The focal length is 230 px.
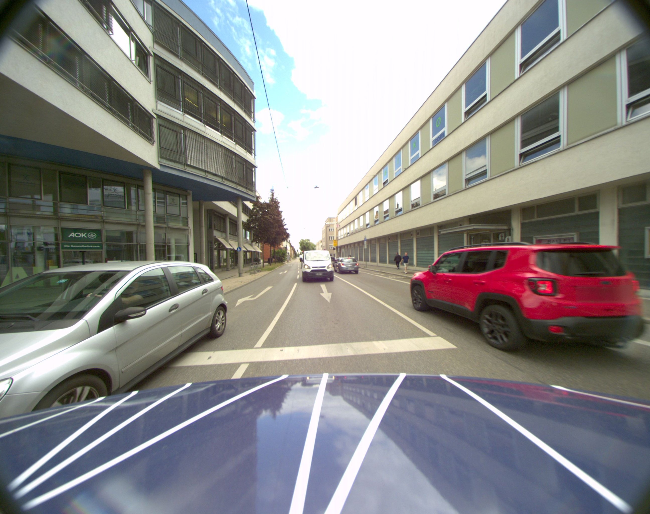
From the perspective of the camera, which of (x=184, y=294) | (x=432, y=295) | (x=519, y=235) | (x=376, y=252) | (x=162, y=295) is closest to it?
(x=162, y=295)

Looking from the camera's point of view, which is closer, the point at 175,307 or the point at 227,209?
the point at 175,307

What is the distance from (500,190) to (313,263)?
10.4 m

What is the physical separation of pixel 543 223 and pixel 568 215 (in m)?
0.97

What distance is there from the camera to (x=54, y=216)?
12239 millimetres

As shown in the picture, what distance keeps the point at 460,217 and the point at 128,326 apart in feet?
51.6

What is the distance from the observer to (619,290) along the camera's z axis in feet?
7.77

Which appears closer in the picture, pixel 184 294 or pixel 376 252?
pixel 184 294

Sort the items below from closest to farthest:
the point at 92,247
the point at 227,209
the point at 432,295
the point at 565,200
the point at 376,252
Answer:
the point at 432,295
the point at 565,200
the point at 92,247
the point at 227,209
the point at 376,252

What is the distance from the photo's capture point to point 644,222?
711 centimetres

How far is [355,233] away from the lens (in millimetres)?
40167

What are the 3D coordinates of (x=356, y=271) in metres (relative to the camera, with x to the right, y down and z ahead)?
(2.55, 1.01, 19.34)

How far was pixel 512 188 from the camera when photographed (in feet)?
34.3

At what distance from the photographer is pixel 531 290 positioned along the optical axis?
9.96 ft

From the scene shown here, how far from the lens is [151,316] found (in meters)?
3.11

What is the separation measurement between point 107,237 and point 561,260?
20132mm

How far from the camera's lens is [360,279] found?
15584mm

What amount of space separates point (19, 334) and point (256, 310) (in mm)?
5523

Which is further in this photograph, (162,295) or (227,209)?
(227,209)

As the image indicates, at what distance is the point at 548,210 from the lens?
32.6 feet

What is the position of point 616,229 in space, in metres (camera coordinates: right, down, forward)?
(9.82, -1.02, 7.73)

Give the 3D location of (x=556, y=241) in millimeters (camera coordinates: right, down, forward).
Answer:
(9962, -763, 9861)

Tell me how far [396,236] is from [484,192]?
1362cm
